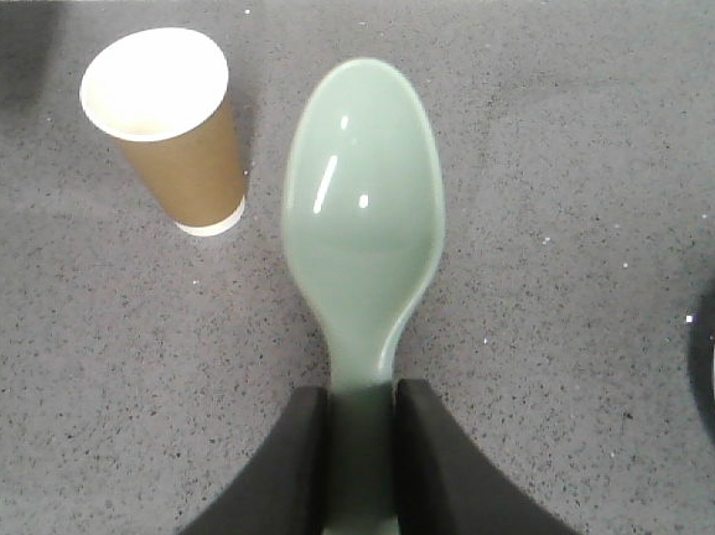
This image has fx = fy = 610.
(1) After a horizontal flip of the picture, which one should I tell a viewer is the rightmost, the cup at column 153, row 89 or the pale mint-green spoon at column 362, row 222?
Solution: the cup
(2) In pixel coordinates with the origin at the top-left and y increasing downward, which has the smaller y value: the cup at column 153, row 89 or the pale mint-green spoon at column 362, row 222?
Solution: the cup
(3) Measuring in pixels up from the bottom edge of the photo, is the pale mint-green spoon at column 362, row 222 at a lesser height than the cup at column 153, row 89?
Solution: yes
